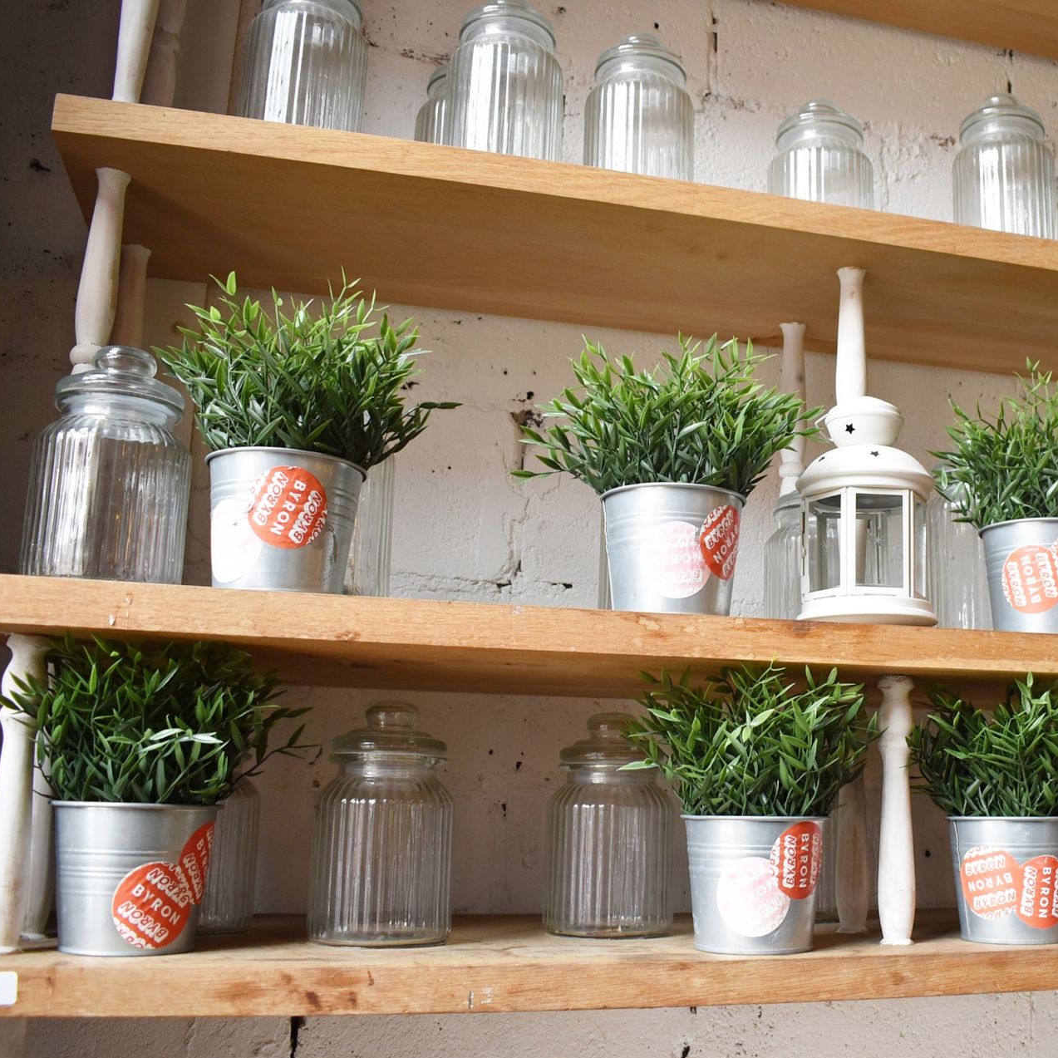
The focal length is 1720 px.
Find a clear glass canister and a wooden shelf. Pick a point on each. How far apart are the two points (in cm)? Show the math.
Clear glass canister: at (381, 839), depth ≈ 150.4 cm
Wooden shelf: at (705, 259), depth ≈ 165.0 cm
Offset across the image ≈ 59.9 cm
Depth offset = 165.0 - 150.4 = 14.6 cm
Distance = √(offset across the image² + depth offset²) = √(59.9² + 14.6²) = 61.7 cm
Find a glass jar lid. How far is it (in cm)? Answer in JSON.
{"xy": [121, 381], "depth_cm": 142.1}
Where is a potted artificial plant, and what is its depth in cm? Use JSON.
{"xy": [143, 779], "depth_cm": 132.5}
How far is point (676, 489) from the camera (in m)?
1.437
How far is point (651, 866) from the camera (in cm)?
157.2
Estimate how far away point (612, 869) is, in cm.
156.5
